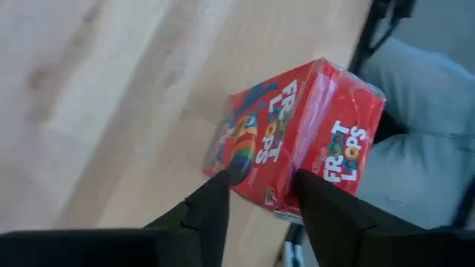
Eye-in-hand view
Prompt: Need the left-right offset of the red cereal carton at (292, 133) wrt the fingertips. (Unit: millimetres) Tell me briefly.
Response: Approximately 13 mm right.

